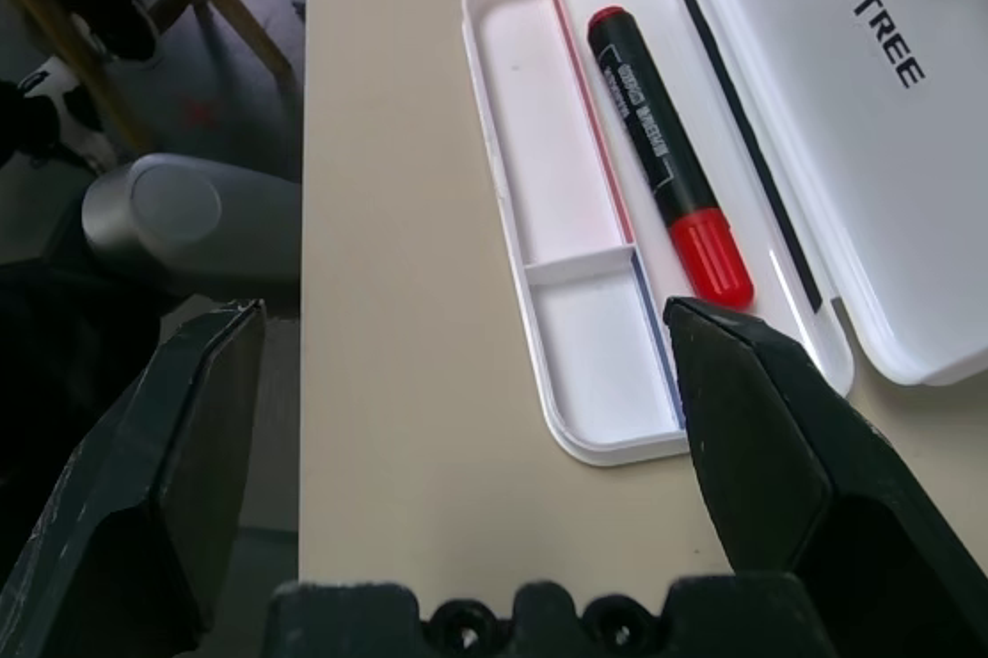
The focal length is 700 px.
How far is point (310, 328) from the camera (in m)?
0.246
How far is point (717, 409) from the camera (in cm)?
10.2
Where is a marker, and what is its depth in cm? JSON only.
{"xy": [667, 178], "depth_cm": 22.5}
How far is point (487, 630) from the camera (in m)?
0.062
